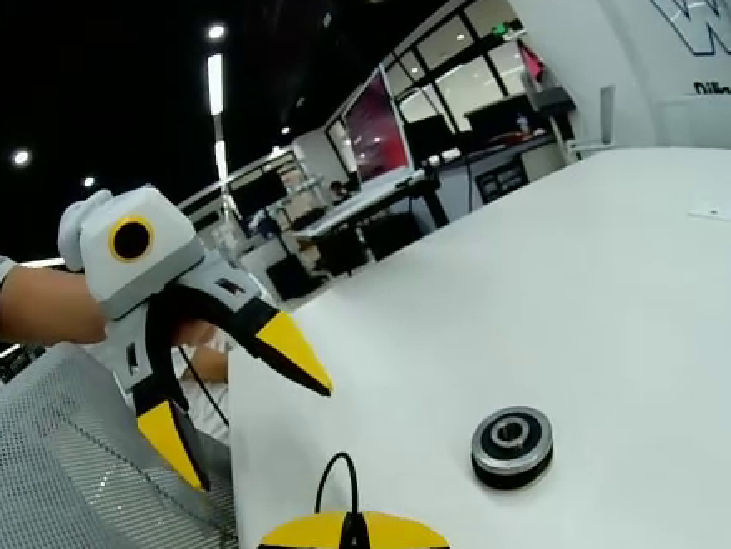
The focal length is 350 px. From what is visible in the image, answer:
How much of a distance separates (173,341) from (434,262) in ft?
1.228

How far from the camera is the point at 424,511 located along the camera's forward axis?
14.5 centimetres

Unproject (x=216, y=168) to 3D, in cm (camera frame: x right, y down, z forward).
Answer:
(-209.1, -158.6, 459.2)

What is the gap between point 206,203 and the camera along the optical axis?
4.721 meters

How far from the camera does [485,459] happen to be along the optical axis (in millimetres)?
141

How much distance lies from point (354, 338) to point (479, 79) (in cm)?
370.1

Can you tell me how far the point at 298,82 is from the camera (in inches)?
144.18

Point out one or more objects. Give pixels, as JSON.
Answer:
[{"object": "thin black rubber ring", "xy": [336, 479]}]

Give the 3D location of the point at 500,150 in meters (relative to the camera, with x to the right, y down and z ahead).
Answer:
(0.831, -0.795, 1.985)

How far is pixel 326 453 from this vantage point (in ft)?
0.719

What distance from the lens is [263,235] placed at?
12.846ft

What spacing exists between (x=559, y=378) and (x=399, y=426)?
0.110m

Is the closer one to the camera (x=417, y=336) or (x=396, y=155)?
(x=417, y=336)

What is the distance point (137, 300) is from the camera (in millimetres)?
190

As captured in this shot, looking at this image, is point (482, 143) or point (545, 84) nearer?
point (545, 84)

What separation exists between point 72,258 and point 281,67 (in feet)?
12.467

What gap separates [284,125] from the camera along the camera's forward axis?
4620 mm

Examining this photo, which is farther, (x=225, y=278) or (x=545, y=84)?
(x=545, y=84)
